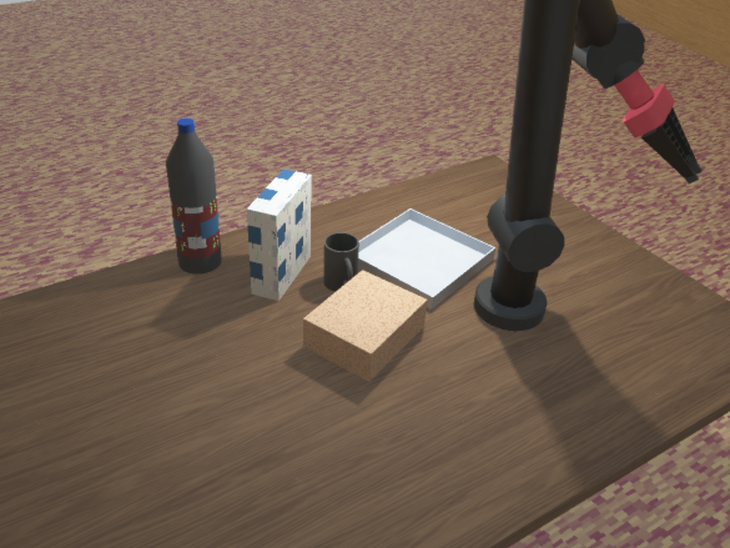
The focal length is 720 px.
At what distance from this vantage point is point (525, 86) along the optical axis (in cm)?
109.4

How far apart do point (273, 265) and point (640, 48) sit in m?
0.731

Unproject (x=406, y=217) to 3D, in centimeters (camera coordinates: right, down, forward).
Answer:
(9.1, -12.5, 161.3)

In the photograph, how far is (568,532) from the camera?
1.821m

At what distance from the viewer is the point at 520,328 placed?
133.9cm

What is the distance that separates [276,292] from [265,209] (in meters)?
0.176

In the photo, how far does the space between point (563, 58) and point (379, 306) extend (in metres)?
0.509

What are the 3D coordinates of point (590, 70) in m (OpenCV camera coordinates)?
(0.375, -0.338, 1.203)

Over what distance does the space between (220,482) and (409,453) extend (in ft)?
0.933

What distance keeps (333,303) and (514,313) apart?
332 mm

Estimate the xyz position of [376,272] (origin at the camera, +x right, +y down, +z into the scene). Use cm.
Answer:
(2.2, -0.3, 144.1)

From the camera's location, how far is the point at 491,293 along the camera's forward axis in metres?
1.375

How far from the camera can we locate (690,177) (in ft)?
4.181

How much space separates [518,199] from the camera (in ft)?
3.976

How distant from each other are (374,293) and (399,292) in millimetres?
46

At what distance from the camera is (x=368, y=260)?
4.911ft

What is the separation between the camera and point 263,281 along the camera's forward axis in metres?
1.365

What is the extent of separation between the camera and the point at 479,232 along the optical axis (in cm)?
160.3
